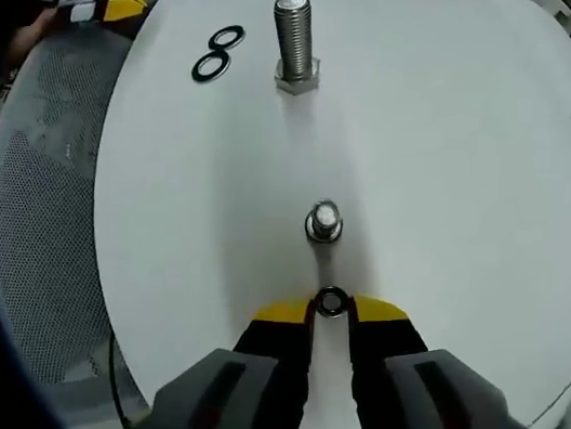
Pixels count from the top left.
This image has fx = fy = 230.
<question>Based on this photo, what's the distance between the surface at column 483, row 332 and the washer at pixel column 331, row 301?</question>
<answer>Estimated: 12.3 cm.</answer>
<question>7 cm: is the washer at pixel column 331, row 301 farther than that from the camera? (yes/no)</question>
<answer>yes</answer>
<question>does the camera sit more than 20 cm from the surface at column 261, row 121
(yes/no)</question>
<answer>no</answer>
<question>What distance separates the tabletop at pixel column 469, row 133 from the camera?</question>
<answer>Approximately 11.9 cm.</answer>
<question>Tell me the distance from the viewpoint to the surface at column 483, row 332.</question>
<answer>About 10.2 cm.</answer>
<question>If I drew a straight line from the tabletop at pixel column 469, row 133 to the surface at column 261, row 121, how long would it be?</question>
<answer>Estimated: 15.3 cm.</answer>
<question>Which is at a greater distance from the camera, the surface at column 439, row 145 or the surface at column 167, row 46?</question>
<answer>The surface at column 167, row 46 sits farther back.</answer>
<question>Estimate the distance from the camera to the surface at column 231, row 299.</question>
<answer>Depth: 13.1 cm.</answer>
